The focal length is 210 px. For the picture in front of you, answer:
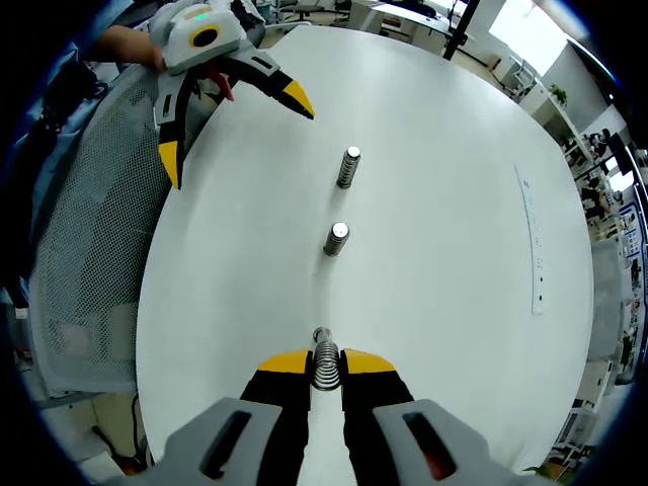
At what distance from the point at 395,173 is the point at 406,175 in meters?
0.015

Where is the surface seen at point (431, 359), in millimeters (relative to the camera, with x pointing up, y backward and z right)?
(-122, -196, 116)

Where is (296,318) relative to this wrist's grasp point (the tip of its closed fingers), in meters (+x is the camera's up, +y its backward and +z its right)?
(-0.003, -0.071, -0.034)

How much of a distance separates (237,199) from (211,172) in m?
0.060

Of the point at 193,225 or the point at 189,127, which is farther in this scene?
the point at 189,127

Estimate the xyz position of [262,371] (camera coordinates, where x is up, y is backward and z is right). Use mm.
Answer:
(-51, -78, -28)

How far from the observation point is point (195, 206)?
0.212 metres

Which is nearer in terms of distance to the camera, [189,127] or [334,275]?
[334,275]

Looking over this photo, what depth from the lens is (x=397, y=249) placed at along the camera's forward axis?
22.2cm

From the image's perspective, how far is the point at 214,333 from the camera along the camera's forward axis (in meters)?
0.183

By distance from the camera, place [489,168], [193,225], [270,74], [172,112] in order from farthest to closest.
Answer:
[489,168], [193,225], [270,74], [172,112]

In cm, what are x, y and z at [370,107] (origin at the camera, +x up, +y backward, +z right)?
(22.1, -27.3, 6.5)

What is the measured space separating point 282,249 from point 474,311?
0.240 metres

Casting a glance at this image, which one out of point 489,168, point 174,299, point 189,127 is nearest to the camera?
point 174,299

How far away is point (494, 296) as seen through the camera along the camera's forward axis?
22.1 centimetres

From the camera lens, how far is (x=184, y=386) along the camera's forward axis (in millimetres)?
163

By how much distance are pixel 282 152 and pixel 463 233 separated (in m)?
0.249

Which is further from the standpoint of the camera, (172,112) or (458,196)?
(458,196)

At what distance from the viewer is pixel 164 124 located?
0.130 meters

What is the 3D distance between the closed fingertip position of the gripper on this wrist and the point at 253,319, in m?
0.101

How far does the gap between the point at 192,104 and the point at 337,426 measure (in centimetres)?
46.6

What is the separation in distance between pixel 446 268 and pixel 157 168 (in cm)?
40.0

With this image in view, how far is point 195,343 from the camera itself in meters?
0.178

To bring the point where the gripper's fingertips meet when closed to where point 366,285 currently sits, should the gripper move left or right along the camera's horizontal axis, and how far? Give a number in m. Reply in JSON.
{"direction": "right", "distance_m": 0.034}

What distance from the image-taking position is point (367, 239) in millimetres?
221

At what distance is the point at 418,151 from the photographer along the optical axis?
0.852ft

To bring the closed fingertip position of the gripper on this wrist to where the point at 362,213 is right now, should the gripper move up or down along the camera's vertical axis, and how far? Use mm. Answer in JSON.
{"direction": "up", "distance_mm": 103}
